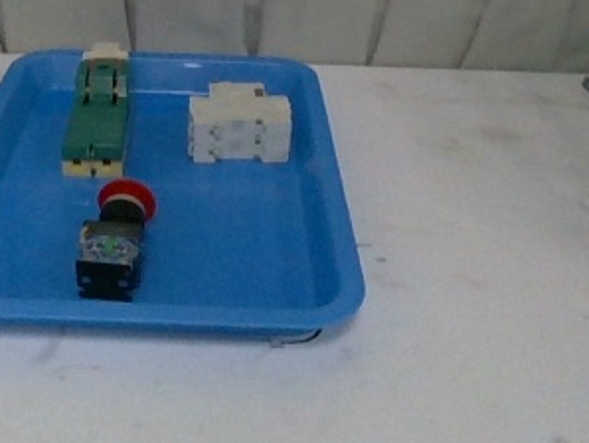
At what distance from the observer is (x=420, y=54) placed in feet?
2.418

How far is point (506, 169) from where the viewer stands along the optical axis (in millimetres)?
631

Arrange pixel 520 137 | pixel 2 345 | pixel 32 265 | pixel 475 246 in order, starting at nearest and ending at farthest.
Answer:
pixel 2 345 → pixel 32 265 → pixel 475 246 → pixel 520 137

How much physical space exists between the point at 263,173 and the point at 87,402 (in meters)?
0.240

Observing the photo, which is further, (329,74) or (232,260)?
(329,74)

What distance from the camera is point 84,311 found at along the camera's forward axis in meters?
0.428

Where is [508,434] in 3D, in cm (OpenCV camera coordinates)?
(10.7, 10.6, 42.9)

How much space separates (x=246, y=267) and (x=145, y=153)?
150mm

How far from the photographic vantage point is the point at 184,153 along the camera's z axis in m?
0.606

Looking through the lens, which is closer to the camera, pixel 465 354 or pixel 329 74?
pixel 465 354

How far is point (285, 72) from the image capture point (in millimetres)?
683

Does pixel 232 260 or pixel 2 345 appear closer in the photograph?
pixel 2 345

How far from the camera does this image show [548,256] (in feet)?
1.807

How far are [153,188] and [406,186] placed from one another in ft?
0.609

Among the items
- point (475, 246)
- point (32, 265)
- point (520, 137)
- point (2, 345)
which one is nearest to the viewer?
point (2, 345)

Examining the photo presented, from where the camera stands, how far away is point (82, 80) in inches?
24.53

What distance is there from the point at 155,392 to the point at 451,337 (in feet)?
0.574

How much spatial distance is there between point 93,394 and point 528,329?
0.837ft

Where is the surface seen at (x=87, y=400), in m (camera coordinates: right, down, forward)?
(-0.107, 0.092, 0.409)

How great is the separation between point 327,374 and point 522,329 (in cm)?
12.7

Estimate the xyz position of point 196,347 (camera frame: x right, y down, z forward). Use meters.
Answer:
(-0.055, 0.070, 0.448)

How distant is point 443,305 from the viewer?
499 millimetres

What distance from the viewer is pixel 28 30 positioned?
2.211 ft
